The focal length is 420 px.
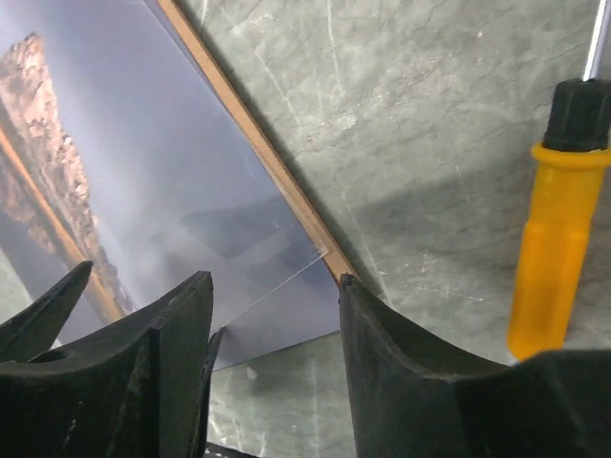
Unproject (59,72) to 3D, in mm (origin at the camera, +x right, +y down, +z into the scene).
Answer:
(-151, -96, 246)

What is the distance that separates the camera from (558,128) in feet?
0.347

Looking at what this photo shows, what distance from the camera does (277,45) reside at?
159mm

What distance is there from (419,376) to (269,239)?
14.5 centimetres

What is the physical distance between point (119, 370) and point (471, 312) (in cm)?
12.8

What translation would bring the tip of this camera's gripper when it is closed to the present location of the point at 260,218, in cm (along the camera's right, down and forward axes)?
(-1.1, -2.3, 4.6)

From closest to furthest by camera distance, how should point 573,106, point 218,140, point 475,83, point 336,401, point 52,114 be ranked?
point 573,106 < point 475,83 < point 218,140 < point 336,401 < point 52,114

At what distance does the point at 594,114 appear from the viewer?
100 millimetres

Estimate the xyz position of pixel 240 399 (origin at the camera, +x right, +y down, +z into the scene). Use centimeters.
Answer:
(-4.4, 11.4, 27.6)

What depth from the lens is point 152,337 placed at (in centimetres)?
8.4

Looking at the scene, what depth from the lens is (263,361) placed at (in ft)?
0.796

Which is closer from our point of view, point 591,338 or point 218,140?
point 591,338

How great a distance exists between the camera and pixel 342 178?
16.5 cm

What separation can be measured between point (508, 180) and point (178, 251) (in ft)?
0.598

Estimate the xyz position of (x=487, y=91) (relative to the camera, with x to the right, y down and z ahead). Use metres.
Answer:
(0.054, -0.041, 0.125)

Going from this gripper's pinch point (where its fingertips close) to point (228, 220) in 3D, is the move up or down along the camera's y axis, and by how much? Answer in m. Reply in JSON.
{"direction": "up", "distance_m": 0.022}

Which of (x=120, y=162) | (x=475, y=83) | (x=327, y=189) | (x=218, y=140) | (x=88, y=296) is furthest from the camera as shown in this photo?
(x=88, y=296)

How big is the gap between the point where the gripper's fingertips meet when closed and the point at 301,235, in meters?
0.040

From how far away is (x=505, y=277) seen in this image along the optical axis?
0.143 metres

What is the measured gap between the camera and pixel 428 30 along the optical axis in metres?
0.127

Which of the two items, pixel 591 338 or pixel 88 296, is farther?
pixel 88 296

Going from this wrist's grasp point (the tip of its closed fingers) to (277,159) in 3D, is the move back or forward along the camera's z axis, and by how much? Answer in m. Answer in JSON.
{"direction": "forward", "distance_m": 0.027}

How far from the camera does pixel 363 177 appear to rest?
0.523 ft

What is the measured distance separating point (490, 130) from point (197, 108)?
0.127 meters

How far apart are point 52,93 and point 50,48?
0.030 metres

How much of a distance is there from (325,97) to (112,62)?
0.130 meters
